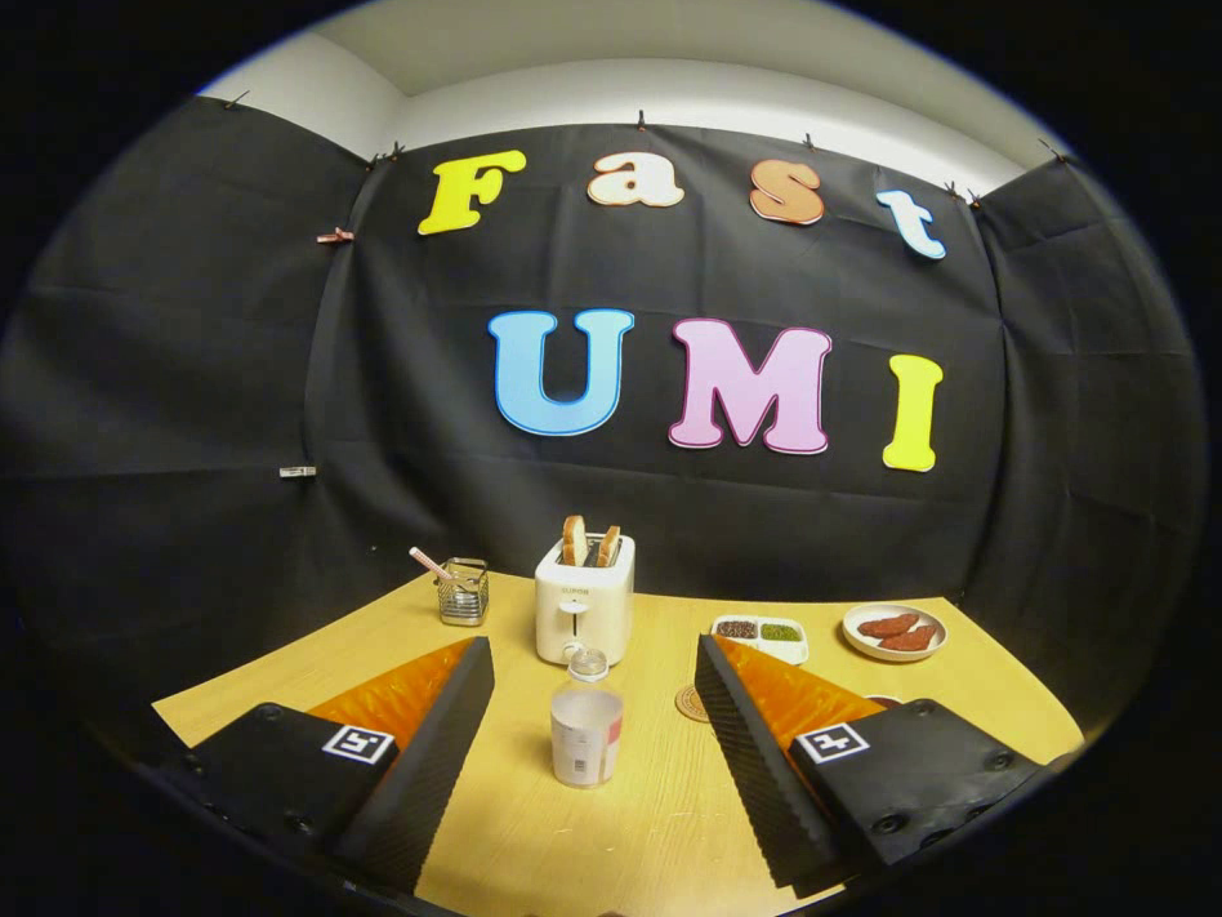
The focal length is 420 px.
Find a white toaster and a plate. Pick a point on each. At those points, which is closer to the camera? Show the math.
White toaster: pixel (584, 596), depth ≈ 49.1 cm
Plate: pixel (870, 611), depth ≈ 61.9 cm
Comparison: 49.1 < 61.9
Closer to the camera: white toaster
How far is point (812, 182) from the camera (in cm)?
76.8
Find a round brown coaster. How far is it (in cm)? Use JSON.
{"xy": [692, 712], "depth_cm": 41.0}
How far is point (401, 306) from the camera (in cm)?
88.0
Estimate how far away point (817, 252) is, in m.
0.79
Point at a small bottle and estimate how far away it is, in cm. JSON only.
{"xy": [584, 699], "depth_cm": 27.2}
